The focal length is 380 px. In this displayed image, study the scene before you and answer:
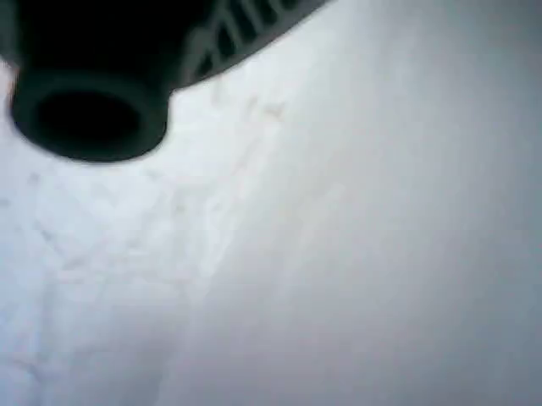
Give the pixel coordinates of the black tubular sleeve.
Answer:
[89, 148]

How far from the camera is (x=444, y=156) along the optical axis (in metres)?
0.224
